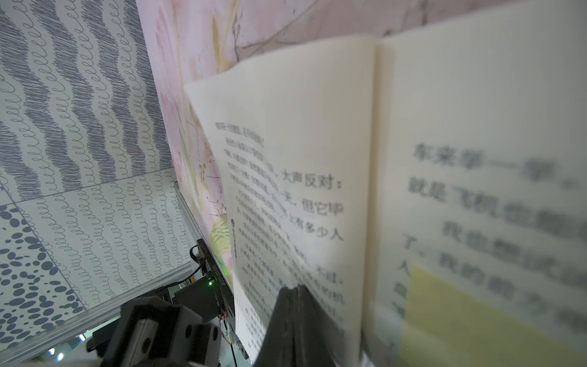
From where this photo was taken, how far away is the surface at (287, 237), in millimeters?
97 millimeters
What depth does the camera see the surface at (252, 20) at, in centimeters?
11 centimeters
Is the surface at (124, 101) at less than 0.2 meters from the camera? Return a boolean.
false
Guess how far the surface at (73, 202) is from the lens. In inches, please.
17 inches
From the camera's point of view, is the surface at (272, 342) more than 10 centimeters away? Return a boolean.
false
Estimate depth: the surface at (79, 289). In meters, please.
0.51 meters
